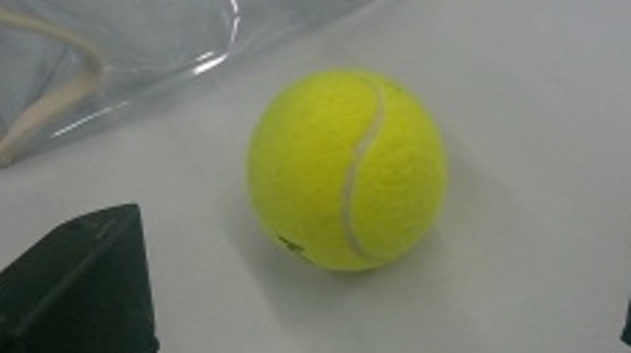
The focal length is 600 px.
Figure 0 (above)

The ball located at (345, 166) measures 6 cm across.
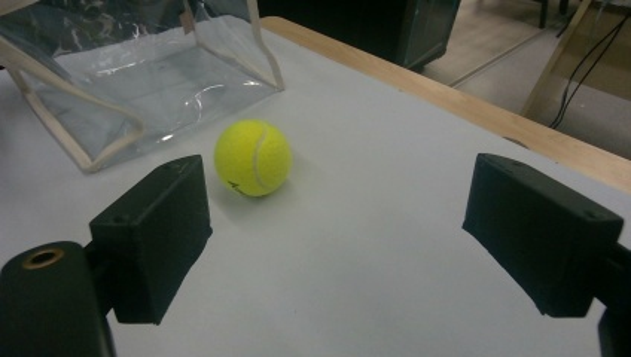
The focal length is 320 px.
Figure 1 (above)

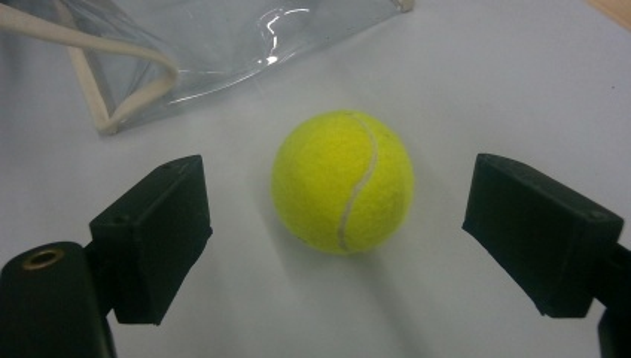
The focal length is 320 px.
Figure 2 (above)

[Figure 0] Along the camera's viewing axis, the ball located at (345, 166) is 18 cm out.
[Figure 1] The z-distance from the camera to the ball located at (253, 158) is 26 cm.
